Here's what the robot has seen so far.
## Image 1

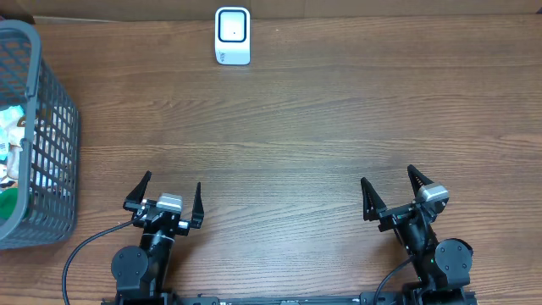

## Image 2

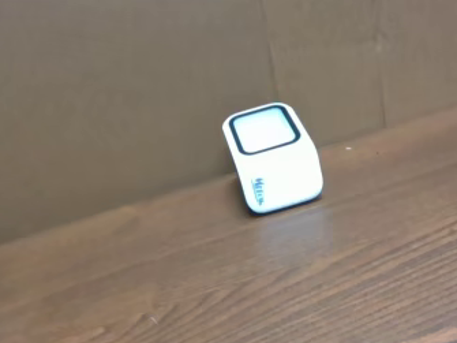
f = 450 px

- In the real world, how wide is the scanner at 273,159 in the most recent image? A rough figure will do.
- The real-world width of the scanner at 273,159 in the most recent image is close to 0.09 m.
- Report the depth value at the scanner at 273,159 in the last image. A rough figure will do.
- The distance between the lens and the scanner at 273,159 in the last image is 0.48 m.
